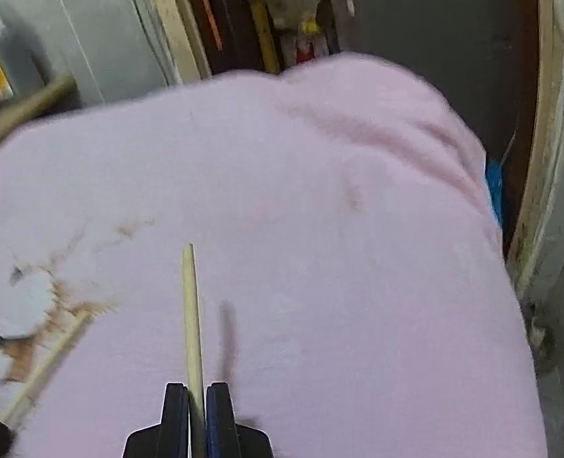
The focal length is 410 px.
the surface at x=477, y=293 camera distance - 0.159 m.
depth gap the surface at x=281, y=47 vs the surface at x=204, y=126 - 1.424 m.
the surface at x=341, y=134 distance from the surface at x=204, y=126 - 0.114 m.
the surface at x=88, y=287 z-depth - 0.200 m.
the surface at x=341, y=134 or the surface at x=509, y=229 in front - The surface at x=341, y=134.
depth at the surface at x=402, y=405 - 0.127 m.
